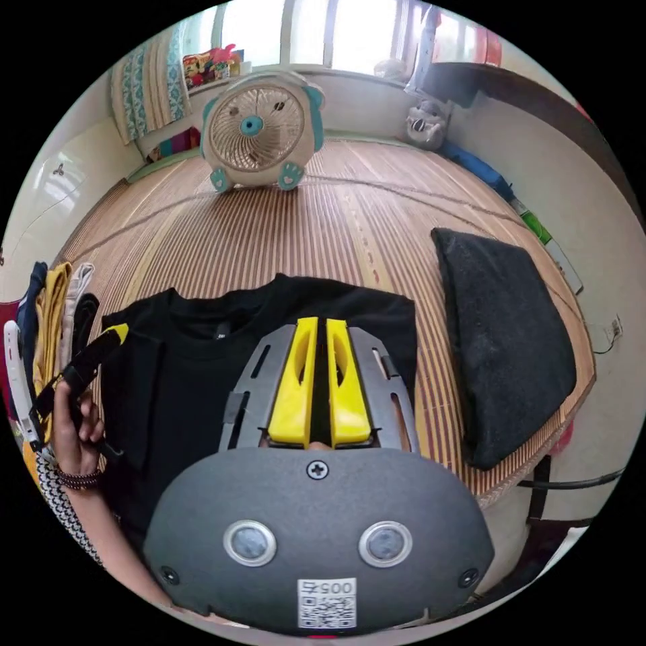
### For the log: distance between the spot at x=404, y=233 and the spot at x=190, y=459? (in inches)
I'd say 20 inches.

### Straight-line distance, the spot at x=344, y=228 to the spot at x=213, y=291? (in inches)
My estimate is 10 inches.

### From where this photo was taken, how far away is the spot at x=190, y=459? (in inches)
Approximately 6 inches.

